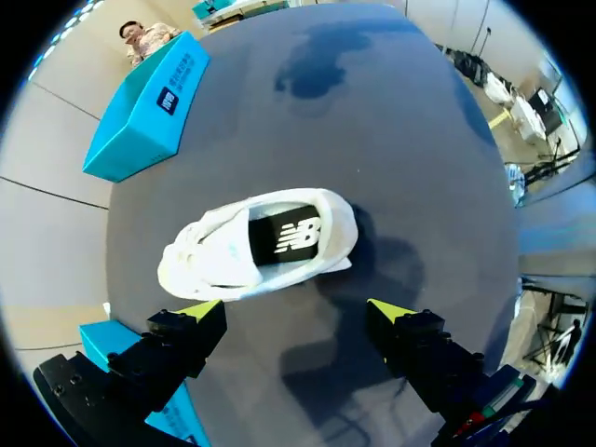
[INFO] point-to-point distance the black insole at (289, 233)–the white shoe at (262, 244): 0.035 m
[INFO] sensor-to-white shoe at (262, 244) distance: 0.227 m
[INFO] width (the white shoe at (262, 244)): 0.088 m
